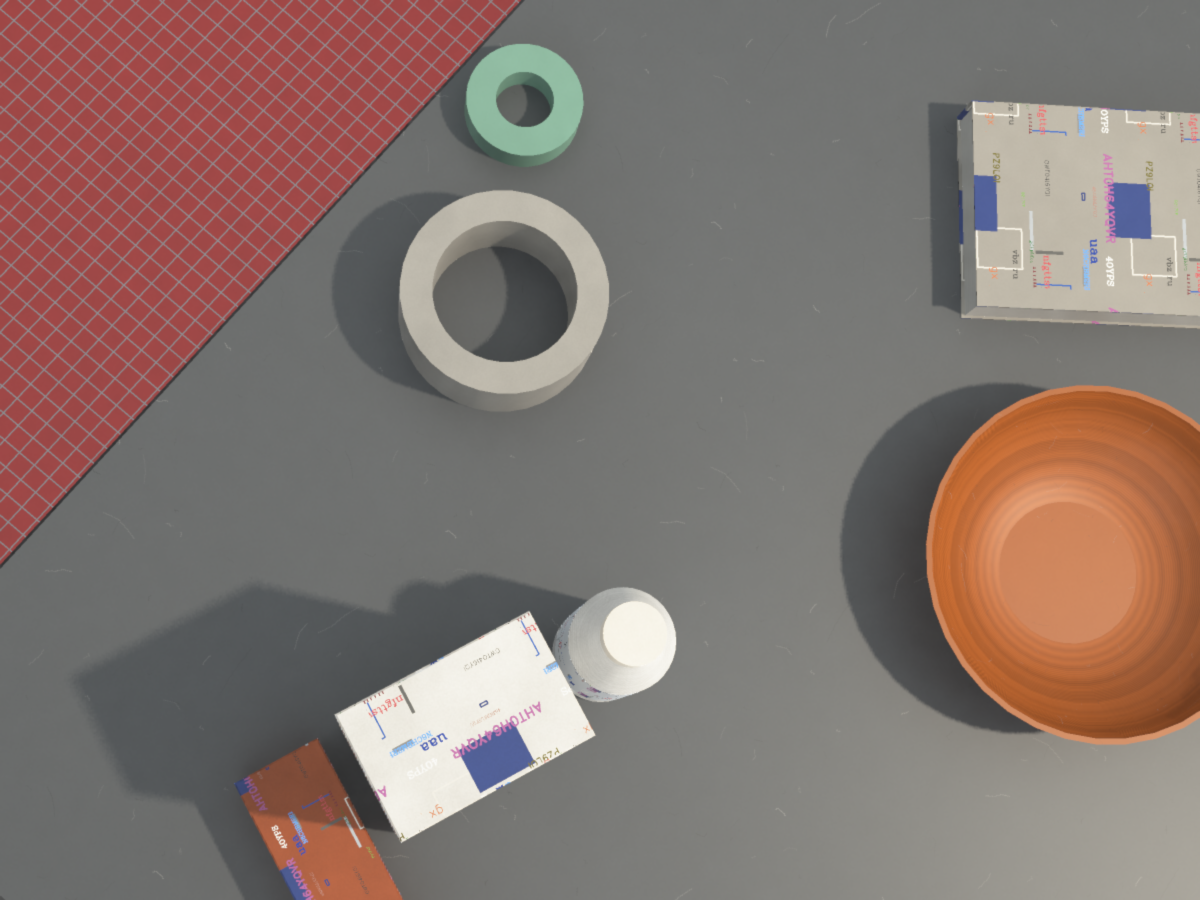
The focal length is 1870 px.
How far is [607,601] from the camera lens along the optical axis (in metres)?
0.899

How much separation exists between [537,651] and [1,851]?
0.320 m

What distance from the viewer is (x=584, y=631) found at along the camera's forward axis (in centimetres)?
89.6

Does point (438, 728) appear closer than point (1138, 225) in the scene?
Yes

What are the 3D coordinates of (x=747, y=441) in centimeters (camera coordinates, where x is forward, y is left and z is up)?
(102.8, -8.1, 0.5)

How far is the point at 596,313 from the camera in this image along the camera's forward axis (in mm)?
981

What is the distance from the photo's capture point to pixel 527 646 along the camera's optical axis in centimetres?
82.3

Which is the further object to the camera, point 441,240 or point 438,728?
point 441,240

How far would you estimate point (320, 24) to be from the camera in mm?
1942

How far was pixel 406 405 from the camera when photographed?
1008 mm

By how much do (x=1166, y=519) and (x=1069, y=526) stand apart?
54 mm

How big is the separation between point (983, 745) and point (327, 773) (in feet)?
1.158

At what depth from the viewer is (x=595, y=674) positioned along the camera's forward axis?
0.897 m

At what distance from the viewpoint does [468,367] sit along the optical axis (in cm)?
96.7

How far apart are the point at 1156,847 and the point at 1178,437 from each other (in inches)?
8.77

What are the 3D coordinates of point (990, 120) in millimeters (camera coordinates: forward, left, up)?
(1049, -218, 184)

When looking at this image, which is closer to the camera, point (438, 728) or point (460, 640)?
point (438, 728)
